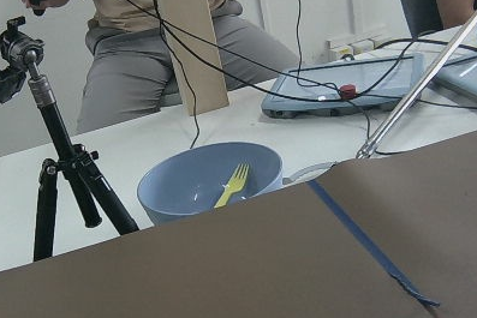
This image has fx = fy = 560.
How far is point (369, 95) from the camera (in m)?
1.01
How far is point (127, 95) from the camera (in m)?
1.42
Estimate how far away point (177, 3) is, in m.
1.12
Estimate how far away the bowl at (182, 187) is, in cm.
74.0
